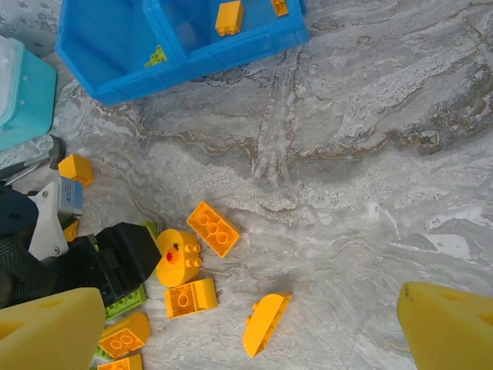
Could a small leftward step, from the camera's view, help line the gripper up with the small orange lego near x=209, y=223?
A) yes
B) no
A) yes
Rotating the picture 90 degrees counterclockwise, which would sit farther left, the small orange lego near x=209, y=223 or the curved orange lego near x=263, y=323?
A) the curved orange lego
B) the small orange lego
B) the small orange lego
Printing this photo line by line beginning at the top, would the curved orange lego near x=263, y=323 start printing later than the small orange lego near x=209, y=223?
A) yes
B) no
A) yes
